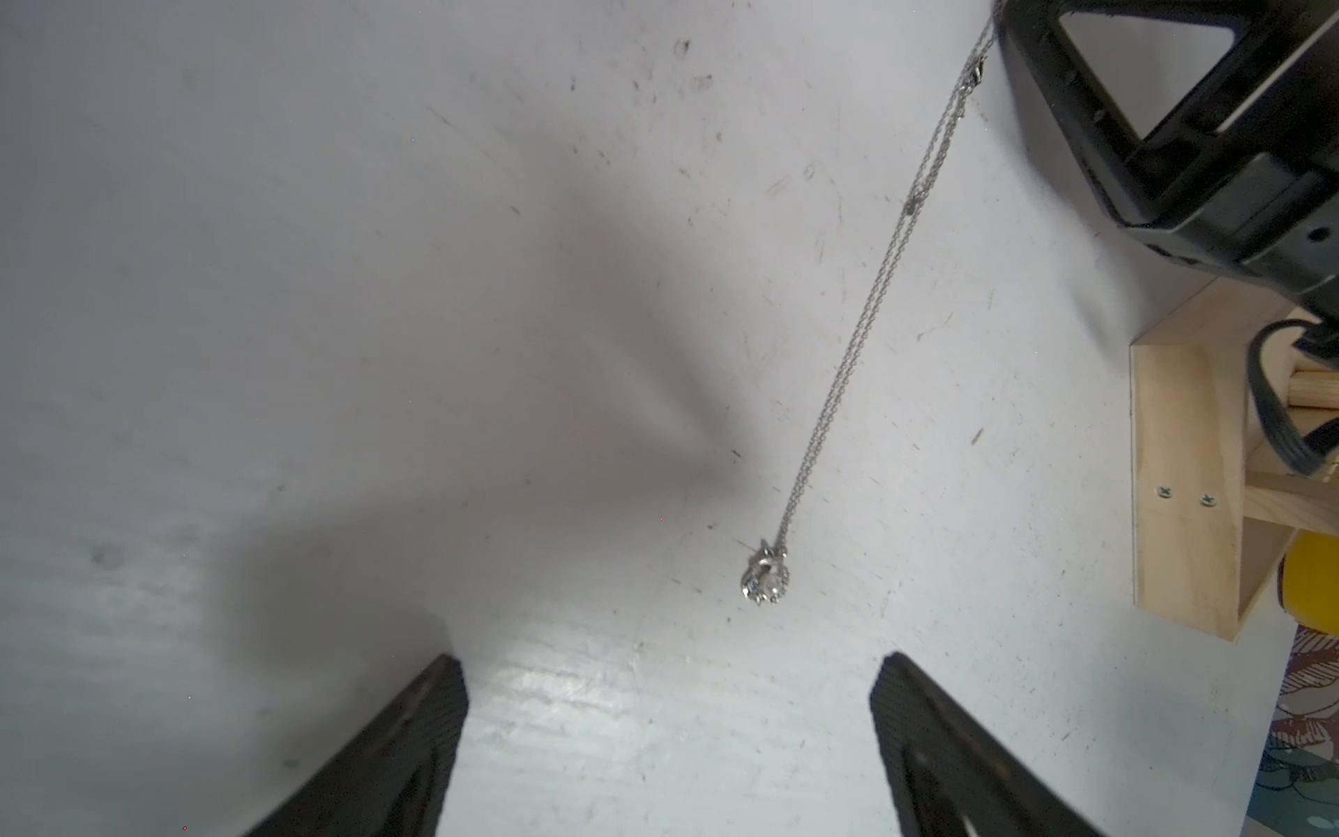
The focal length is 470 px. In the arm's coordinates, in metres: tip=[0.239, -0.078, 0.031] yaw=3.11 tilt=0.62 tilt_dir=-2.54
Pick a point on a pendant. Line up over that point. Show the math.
Pendant: pixel (766, 579)
Where the gripper would land: (621, 621)
Error right in the image ≈ 0.044 m
Error up in the image ≈ 0.000 m
Image right, in the arm's axes = (cos(yaw), sin(yaw)) = (cos(3.11), sin(3.11)) = (-1.000, 0.032)
Image up, in the arm's axes = (-sin(yaw), cos(yaw)) = (-0.032, -1.000)
Move = error right × image right + error up × image up = 0.044 × (-1.000, 0.032) + 0.000 × (-0.032, -1.000) = (-0.044, 0.001) m
Target = tip + move = (0.239, -0.078) + (-0.044, 0.001) = (0.195, -0.077) m
Distance to move = √((-0.044)² + 0.001²) = 0.044 m
Lined up already (within 0.02 m)? 0.044 ≥ 0.02, so no
